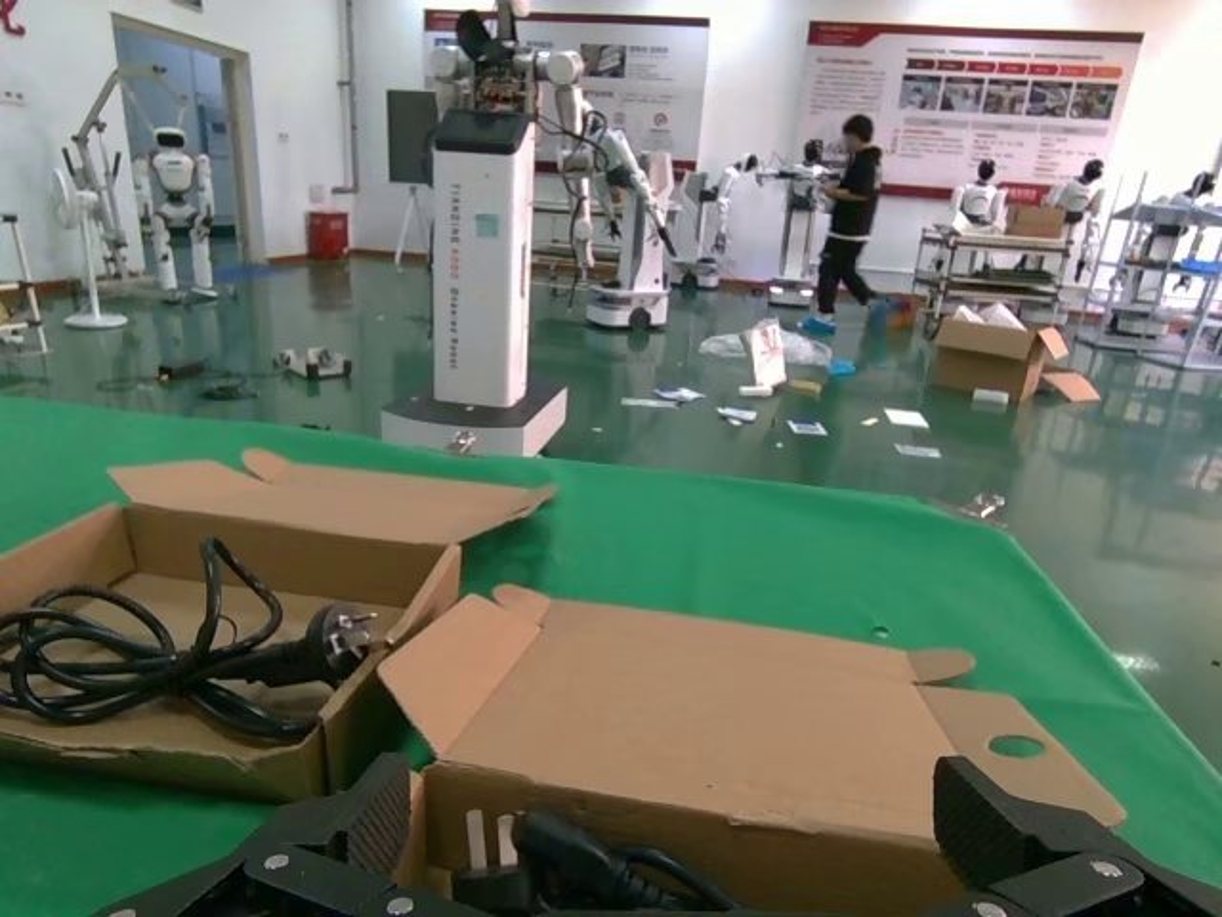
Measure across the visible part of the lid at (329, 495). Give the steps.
Real size ≈ 30.9 cm
Edges: (114, 469), (517, 519)
Apparent size = √((517 - 114)² + (519 - 469)²) = 406 px
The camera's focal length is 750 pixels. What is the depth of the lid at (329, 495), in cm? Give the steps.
Distance from the camera = focal length × real size / apparent size = 750 × 30.9 / 406 = 57.1 cm
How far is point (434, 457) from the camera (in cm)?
77.8
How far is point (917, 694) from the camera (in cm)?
43.3
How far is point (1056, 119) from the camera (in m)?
5.902
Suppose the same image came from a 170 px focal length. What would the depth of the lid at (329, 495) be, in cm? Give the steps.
Distance from the camera = focal length × real size / apparent size = 170 × 30.9 / 406 = 12.9 cm
